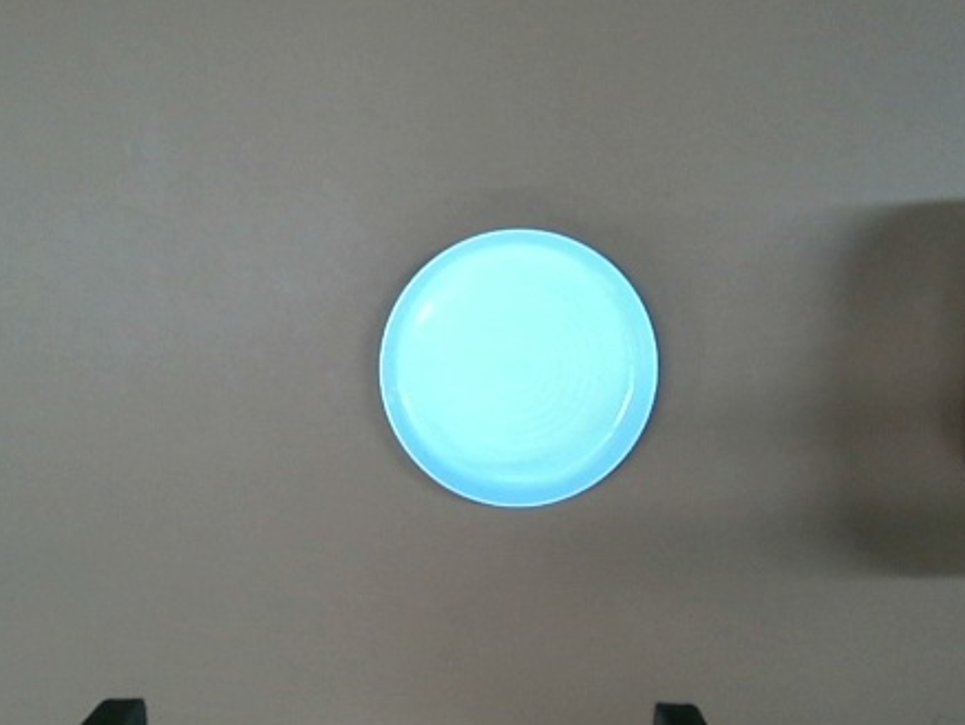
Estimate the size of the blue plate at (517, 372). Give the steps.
Physical size ≈ 18.6 cm
Edges: (380, 368), (656, 368)
Size in the image = 656 − 380 = 276 px
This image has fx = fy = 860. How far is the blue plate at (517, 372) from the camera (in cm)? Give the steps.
Distance = focal length × physical size ÷ size in the image = 860 × 18.6 ÷ 276 = 58.0 cm
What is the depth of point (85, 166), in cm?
58.6
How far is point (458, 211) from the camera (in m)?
0.581
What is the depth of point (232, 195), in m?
0.585
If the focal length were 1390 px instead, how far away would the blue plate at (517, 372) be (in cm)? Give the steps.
Distance = focal length × physical size ÷ size in the image = 1390 × 18.6 ÷ 276 = 93.7 cm
